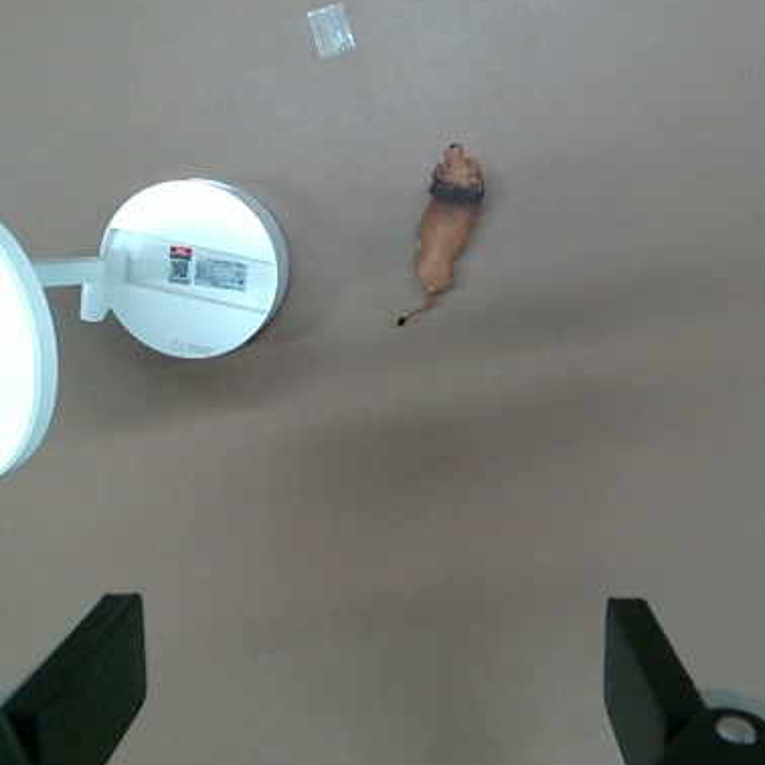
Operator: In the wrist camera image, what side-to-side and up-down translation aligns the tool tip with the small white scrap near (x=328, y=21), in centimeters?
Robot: left 5.4 cm and up 22.3 cm
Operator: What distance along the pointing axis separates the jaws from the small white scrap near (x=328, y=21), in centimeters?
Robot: ~36.1 cm
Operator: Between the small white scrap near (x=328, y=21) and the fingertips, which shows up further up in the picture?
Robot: the small white scrap near (x=328, y=21)
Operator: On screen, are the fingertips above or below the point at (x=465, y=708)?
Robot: above
